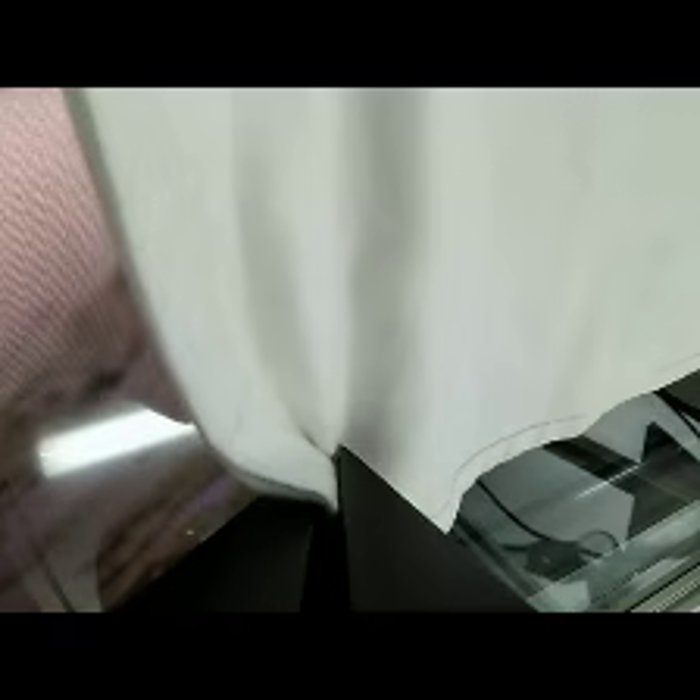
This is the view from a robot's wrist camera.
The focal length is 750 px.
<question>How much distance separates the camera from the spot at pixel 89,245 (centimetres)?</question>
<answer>Roughly 16.5 cm from the viewpoint.</answer>
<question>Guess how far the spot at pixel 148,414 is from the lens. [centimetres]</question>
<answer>Its depth is about 20.1 cm.</answer>
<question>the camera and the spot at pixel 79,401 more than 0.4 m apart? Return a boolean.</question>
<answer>false</answer>
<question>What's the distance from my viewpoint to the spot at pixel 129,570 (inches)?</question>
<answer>The camera is 9.1 in from the spot at pixel 129,570.</answer>
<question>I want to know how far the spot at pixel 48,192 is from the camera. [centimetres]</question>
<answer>The spot at pixel 48,192 sits about 15.3 cm away.</answer>
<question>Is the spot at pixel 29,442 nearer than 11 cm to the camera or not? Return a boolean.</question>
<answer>false</answer>
